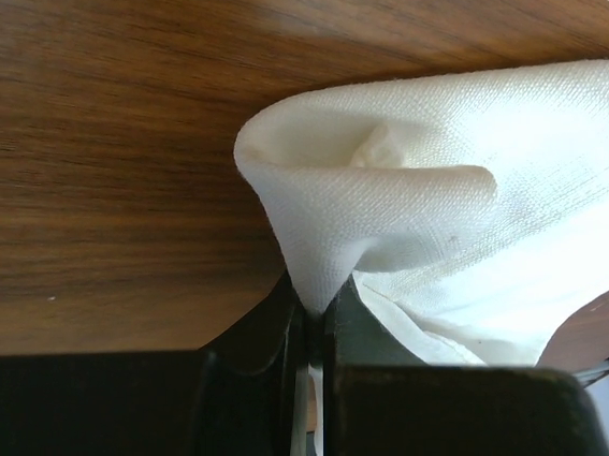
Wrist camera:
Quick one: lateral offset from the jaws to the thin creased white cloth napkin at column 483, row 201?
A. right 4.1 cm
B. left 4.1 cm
A. right 4.1 cm
